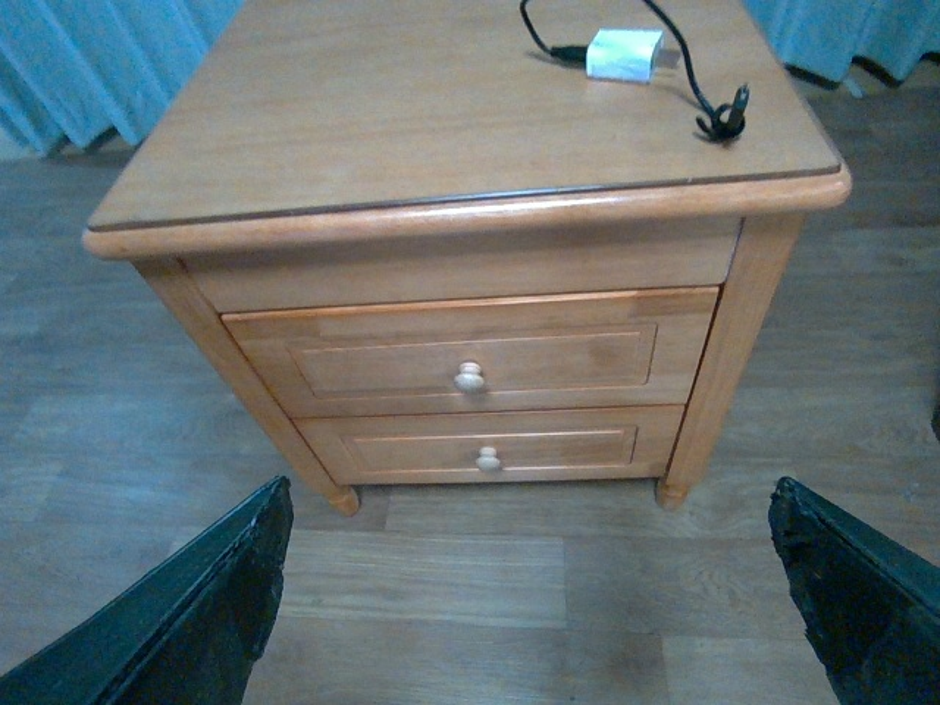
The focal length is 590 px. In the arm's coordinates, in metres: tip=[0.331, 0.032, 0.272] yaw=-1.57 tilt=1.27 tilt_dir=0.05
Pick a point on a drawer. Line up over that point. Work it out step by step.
Drawer: at (622, 348)
Spot straight below the gripper: below the picture
Offset right in the picture ~ 0.072 m
Offset up in the picture ~ 0.264 m
Picture right, in the arm's axes = (cos(yaw), sin(yaw)) = (cos(-1.57), sin(-1.57)) = (0.001, -1.000)
Picture up, in the arm's axes = (-sin(yaw), cos(yaw)) = (1.000, 0.001)
Move = offset right * picture right + offset up * picture up = 0.072 * (0.001, -1.000) + 0.264 * (1.000, 0.001) = (0.264, -0.072) m
Target = tip + move = (0.331, 0.032) + (0.264, -0.072) = (0.595, -0.040) m
Length of the move = sqrt(0.264**2 + (-0.072)**2) = 0.274 m
Lined up already (within 0.02 m)? 0.274 >= 0.02, so no
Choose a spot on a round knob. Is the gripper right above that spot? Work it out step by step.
Round knob: at (467, 381)
Spot straight below the gripper: below the picture
Offset right in the picture ~ -0.051 m
Offset up in the picture ~ 0.250 m
Picture right, in the arm's axes = (cos(yaw), sin(yaw)) = (cos(-1.57), sin(-1.57)) = (0.001, -1.000)
Picture up, in the arm's axes = (-sin(yaw), cos(yaw)) = (1.000, 0.001)
Move = offset right * picture right + offset up * picture up = -0.051 * (0.001, -1.000) + 0.250 * (1.000, 0.001) = (0.250, 0.051) m
Target = tip + move = (0.331, 0.032) + (0.250, 0.051) = (0.581, 0.083) m
Length of the move = sqrt(0.250**2 + 0.051**2) = 0.255 m
Lined up (within 0.02 m)? 0.255 >= 0.02, so no
